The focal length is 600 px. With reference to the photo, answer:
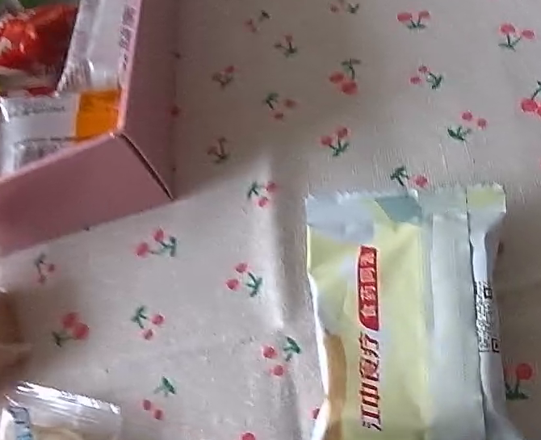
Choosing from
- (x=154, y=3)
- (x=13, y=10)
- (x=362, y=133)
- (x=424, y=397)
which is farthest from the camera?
(x=13, y=10)

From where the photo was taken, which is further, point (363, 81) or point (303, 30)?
point (303, 30)

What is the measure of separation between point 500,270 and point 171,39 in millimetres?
180

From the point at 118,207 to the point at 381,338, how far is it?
118 millimetres

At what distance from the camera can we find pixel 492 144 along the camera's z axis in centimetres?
20.1

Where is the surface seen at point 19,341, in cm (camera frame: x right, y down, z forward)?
(-10.2, 4.5, 22.3)

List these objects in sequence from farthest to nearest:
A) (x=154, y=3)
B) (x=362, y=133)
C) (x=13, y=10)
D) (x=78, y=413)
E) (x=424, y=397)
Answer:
(x=13, y=10) → (x=154, y=3) → (x=362, y=133) → (x=78, y=413) → (x=424, y=397)

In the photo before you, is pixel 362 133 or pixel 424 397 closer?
pixel 424 397

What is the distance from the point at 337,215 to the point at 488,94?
0.256 feet

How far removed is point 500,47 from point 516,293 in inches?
4.17

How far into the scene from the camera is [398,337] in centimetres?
16.5

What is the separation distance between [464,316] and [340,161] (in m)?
0.080

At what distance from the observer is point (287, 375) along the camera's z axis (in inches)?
7.25

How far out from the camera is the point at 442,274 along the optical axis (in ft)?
0.553

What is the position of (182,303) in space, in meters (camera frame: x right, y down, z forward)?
(-0.031, 0.029, 0.209)

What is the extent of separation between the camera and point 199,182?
0.767ft

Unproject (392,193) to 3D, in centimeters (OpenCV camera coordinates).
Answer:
(3.8, -0.9, 18.8)

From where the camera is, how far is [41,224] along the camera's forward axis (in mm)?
235

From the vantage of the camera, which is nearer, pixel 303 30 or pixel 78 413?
pixel 78 413

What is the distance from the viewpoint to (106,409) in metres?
0.198

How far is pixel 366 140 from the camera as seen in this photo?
21.8cm

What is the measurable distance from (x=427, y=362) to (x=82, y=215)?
14.6 centimetres

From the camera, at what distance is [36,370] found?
0.714 feet
